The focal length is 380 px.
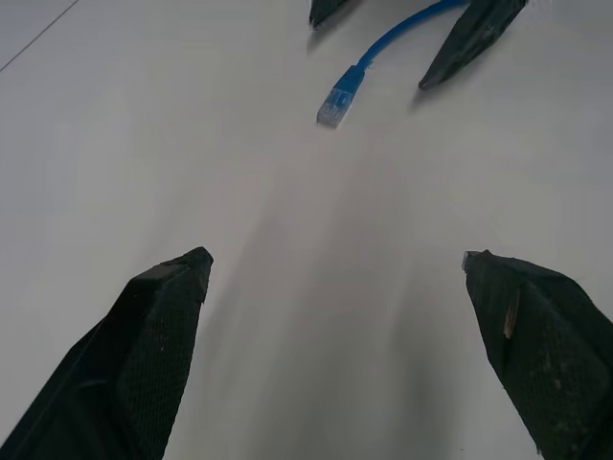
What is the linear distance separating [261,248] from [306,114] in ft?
0.266

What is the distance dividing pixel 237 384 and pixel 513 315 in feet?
0.350

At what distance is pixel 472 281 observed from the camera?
9.7cm

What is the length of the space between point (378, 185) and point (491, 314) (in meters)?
0.107

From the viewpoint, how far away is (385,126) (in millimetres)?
198

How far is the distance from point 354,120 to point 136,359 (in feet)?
0.561

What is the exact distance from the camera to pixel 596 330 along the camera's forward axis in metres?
0.061

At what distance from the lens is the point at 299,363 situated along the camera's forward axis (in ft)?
0.491

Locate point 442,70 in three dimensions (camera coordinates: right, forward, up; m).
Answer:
(0.068, 0.186, 0.081)

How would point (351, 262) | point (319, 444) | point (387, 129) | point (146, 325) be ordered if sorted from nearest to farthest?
point (146, 325), point (319, 444), point (351, 262), point (387, 129)

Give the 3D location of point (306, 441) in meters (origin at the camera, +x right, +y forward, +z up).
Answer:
(0.000, 0.135, -0.075)

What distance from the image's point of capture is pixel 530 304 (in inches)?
2.79

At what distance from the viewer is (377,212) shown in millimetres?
177

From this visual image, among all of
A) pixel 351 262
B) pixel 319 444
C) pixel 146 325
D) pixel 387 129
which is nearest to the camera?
pixel 146 325

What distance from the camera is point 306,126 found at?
7.98 inches

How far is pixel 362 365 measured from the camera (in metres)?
0.146

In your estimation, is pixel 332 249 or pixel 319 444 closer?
pixel 319 444

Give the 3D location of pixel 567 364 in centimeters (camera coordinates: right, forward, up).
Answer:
(4.3, 6.2, -2.2)

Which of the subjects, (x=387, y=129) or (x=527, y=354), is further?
(x=387, y=129)

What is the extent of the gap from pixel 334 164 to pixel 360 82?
2.11 inches

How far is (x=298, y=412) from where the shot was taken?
14.0 cm

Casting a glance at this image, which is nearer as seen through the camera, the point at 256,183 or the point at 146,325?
the point at 146,325

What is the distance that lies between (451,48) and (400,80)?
0.107ft
